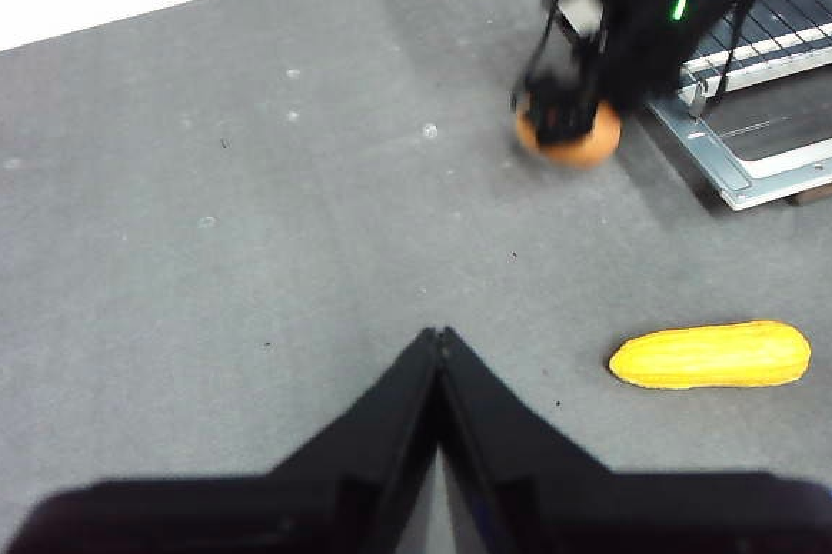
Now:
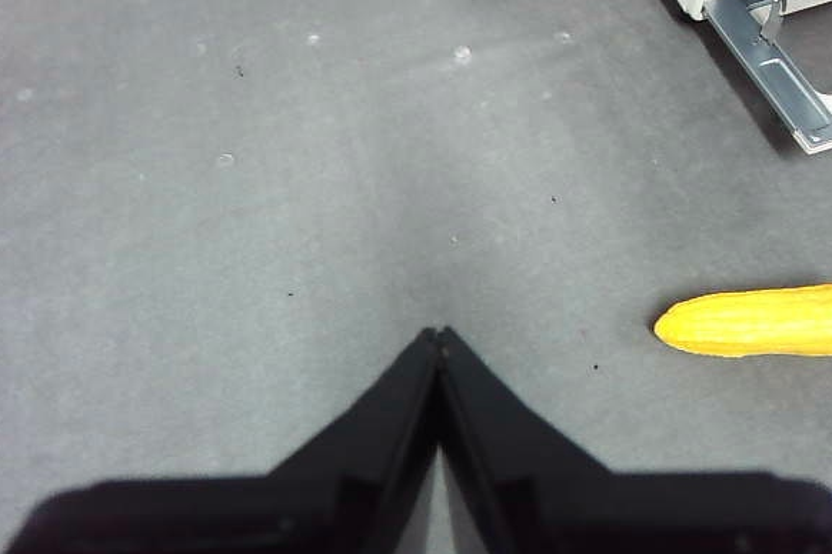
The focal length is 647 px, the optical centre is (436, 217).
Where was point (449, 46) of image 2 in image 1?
[417, 123]
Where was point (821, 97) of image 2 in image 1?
[743, 164]
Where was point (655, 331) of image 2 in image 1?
[610, 367]
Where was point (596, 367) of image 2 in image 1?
[559, 403]
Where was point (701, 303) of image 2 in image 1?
[650, 339]
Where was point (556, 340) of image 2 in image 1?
[521, 380]
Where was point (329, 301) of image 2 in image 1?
[305, 349]
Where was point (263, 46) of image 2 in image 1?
[246, 122]
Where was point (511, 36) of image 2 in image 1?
[473, 115]
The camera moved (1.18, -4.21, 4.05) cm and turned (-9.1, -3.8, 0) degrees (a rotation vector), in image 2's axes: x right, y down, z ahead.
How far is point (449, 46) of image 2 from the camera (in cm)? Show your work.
Match in image 1: (417, 123)
Lens distortion: small
With the camera's turn undone = (417, 123) rotated by (9.1, 3.8, 0) degrees = (460, 15)
Parallax in y = 15 − 46 = -31 px
Pixels from centre = 15 − 217 = -202 px
Depth = (focal length × move down − pixels from centre × move ahead) ÷ parallax = (647 × (-4.21) − (-202) × 4.05) ÷ (-31) = (-2723.87 − (-818.1)) ÷ (-31) = -1905.77 ÷ (-31) = 61.5 cm
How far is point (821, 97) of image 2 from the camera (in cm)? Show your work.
Match in image 1: (743, 164)
Lens distortion: small
With the camera's turn undone = (743, 164) rotated by (9.1, 3.8, 0) degrees = (807, 54)
Parallax in y = 54 − 97 = -43 px
Pixels from centre = 54 − 217 = -163 px
Depth = (focal length × move down − pixels from centre × move ahead) ÷ parallax = (647 × (-4.21) − (-163) × 4.05) ÷ (-43) = (-2723.87 − (-660.15)) ÷ (-43) = -2063.72 ÷ (-43) = 48.0 cm
